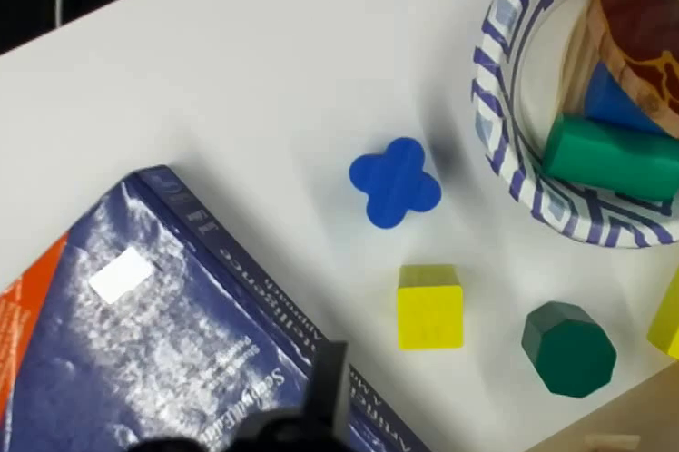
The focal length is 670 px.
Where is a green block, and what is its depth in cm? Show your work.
Pixel: (605, 156)
Opposite edges: (609, 189), (622, 128)
Size in the image = sqrt((622 - 609)**2 + (189 - 128)**2) = 62 px
Real size ~ 2.8 cm
Distance from the camera = focal length * real size / size in the image = 670 * 2.8 / 62 = 30.3 cm
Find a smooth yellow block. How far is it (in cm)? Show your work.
Pixel: (428, 281)
Opposite edges: (397, 307), (462, 307)
Size in the image = 462 - 397 = 65 px
Real size ~ 3.1 cm
Distance from the camera = focal length * real size / size in the image = 670 * 3.1 / 65 = 32.0 cm
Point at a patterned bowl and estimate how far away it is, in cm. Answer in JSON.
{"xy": [601, 218], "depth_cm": 31.9}
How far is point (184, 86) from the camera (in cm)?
34.0
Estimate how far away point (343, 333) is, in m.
0.368
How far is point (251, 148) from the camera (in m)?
0.346
